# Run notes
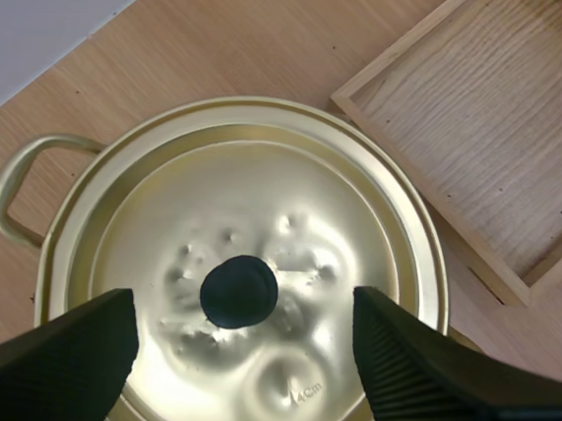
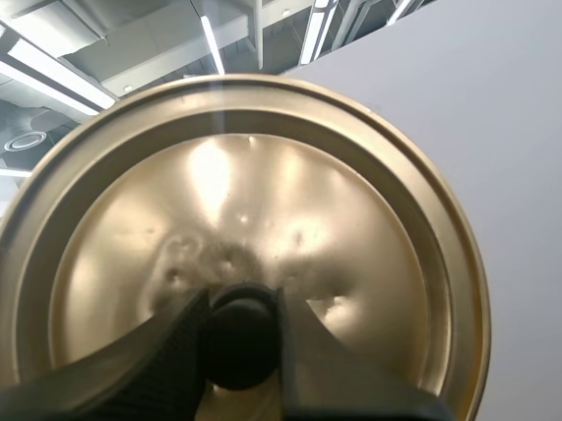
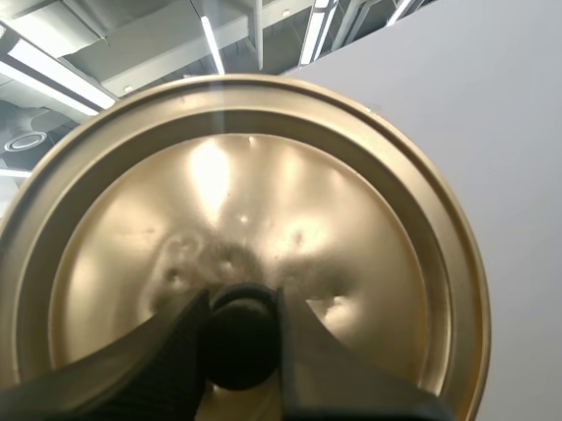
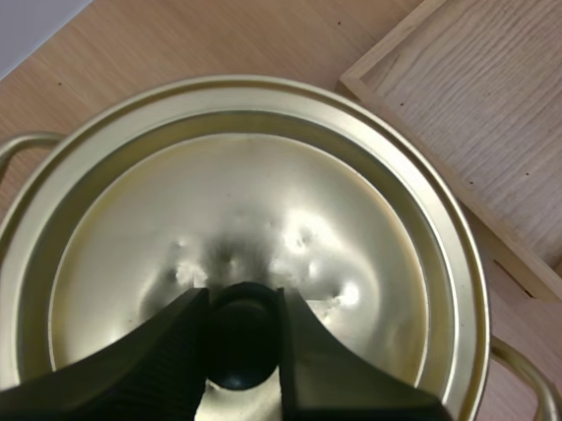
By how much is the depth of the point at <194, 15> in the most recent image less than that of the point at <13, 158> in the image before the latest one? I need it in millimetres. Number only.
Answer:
2346
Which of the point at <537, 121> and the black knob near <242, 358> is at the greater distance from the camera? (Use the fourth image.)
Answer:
point at <537, 121>
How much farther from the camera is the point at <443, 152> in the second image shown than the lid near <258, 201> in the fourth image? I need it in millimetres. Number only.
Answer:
288
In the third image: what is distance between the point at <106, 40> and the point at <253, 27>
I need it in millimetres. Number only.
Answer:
1126
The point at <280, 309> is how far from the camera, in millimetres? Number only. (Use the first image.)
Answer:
155
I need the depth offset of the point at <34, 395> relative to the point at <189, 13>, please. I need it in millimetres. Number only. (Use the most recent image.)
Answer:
-168
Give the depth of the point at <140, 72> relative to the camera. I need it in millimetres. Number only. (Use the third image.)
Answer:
2771
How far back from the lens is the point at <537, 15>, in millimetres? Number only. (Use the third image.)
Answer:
446
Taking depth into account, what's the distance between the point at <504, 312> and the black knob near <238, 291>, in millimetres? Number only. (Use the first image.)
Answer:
177
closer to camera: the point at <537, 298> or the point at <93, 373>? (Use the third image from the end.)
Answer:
point at <93, 373>
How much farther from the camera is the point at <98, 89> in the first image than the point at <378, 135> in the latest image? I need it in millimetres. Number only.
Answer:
113
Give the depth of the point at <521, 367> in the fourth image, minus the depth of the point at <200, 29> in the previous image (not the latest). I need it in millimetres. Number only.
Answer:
-2579
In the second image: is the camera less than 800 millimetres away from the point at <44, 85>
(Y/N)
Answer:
N.
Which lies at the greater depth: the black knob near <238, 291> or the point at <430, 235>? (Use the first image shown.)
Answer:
point at <430, 235>
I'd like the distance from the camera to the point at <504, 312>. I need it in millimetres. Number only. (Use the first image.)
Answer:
225
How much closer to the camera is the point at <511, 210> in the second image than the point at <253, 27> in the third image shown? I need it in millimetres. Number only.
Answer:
2601
